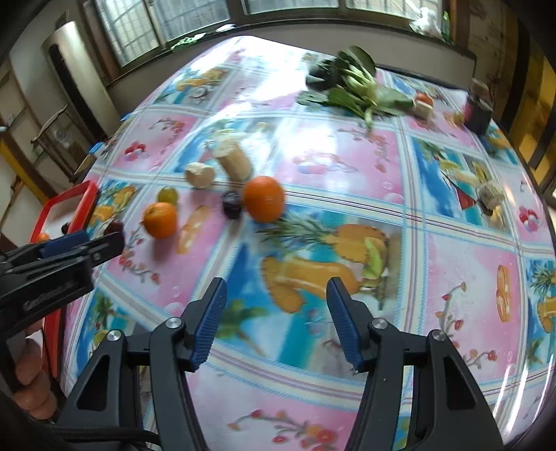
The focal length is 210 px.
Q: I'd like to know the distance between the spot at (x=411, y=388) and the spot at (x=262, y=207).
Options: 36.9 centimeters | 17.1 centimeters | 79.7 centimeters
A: 17.1 centimeters
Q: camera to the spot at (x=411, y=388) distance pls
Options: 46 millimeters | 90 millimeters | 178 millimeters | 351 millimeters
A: 90 millimeters
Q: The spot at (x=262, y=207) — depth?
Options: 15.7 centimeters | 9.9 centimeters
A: 15.7 centimeters
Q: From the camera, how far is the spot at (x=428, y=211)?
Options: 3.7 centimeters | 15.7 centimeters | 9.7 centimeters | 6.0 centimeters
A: 15.7 centimeters
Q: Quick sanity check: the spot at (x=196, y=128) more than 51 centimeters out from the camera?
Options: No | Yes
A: No
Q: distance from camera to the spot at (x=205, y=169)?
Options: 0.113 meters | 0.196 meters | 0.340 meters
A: 0.196 meters
